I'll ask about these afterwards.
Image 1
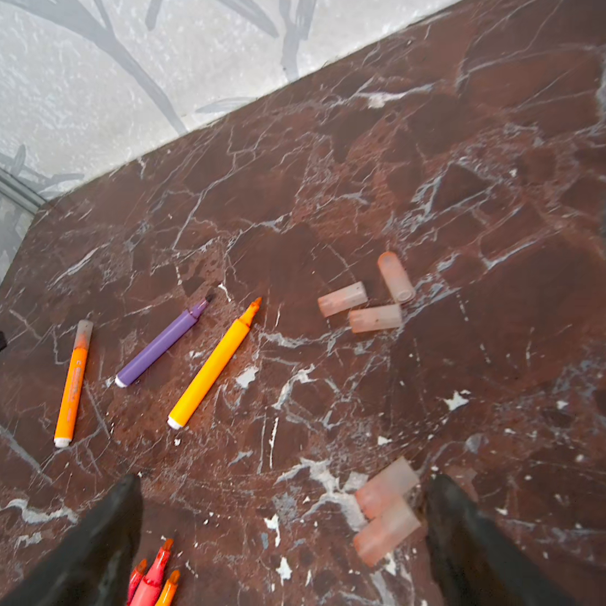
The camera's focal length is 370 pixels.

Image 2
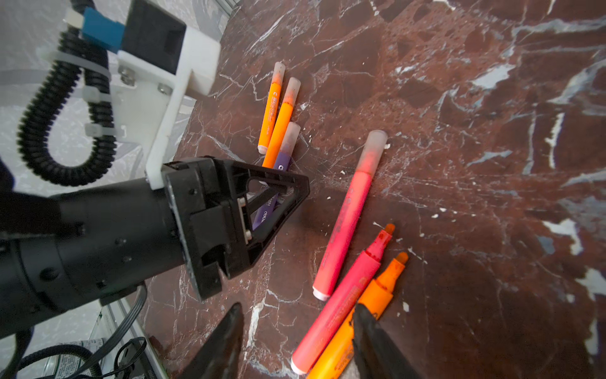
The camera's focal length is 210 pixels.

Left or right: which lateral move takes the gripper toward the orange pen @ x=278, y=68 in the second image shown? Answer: Left
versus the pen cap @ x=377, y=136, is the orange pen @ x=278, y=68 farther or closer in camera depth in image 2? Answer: Farther
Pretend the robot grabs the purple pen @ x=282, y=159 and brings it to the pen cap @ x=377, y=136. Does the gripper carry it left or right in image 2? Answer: Right
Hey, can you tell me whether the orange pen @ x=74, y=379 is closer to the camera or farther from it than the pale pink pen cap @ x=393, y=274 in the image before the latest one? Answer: Farther
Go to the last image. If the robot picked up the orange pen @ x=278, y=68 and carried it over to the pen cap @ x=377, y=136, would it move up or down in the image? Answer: Down
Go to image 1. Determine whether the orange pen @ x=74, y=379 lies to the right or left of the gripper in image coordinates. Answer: Left
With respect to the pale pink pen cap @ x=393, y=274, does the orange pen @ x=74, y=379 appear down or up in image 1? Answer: Down
